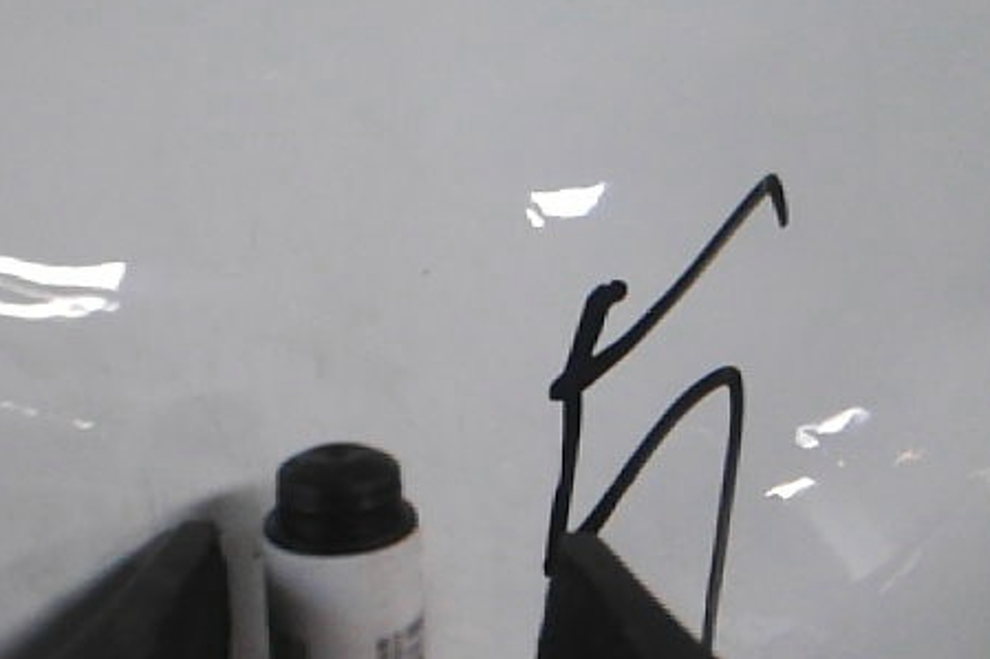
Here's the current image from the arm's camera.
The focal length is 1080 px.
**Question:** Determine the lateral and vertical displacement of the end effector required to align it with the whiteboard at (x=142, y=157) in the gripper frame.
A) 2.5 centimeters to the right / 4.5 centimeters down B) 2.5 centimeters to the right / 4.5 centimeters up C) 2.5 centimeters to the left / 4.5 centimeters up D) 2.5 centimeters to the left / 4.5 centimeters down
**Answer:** C

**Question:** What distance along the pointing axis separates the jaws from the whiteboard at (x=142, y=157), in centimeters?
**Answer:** 1.7 centimeters

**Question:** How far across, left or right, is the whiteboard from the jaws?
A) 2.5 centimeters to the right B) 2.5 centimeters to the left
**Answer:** B

